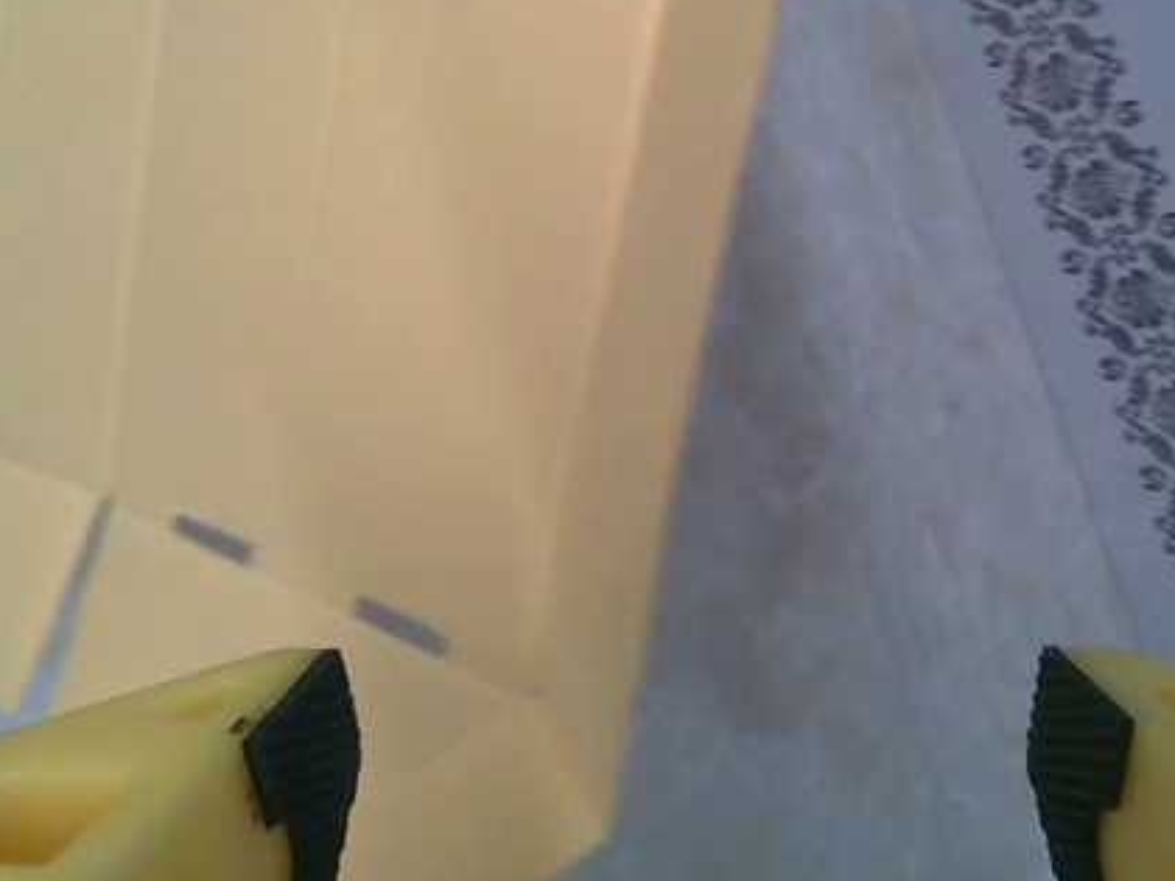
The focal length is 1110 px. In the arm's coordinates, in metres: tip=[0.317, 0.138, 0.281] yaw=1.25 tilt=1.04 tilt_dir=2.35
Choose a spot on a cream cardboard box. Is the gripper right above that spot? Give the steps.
Cream cardboard box: pixel (283, 57)
Spot straight below the gripper: (73, 760)
Error right in the picture ≈ -0.022 m (as if seen from straight overhead; perspective puts the point's pixel right of the landing spot)
Error up in the picture ≈ 0.110 m
Picture right, in the arm's axes = (cos(yaw), sin(yaw)) = (cos(1.25), sin(1.25)) = (0.315, 0.949)
Picture up, in the arm's axes = (-sin(yaw), cos(yaw)) = (-0.949, 0.315)
Move = error right × picture right + error up × picture up = -0.022 × (0.315, 0.949) + 0.110 × (-0.949, 0.315) = (-0.111, 0.014) m
New position = tip + move = (0.317, 0.138) + (-0.111, 0.014) = (0.206, 0.152) m
Length of the move = √((-0.111)² + 0.014²) = 0.112 m
Lined up (within 0.02 m)? 0.112 ≥ 0.02, so no
